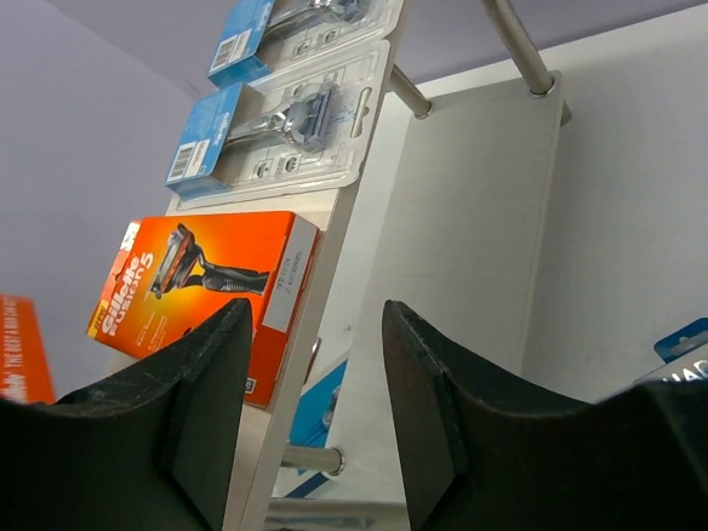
To get to the orange box at pixel (x=0, y=331), must the blue-and-white box at pixel (x=192, y=178) move right or left in the picture?
A. right B. left
Answer:
B.
In camera depth, does carrying the blue-and-white box at pixel (x=192, y=178) to the orange box at pixel (x=0, y=331) take it farther from the lens or closer to the lens?
A. farther B. closer
Answer:
B.
In the camera image, is the blue-and-white box at pixel (x=192, y=178) up or down from the orange box at pixel (x=0, y=331)?
A. up B. down
Answer:
A.
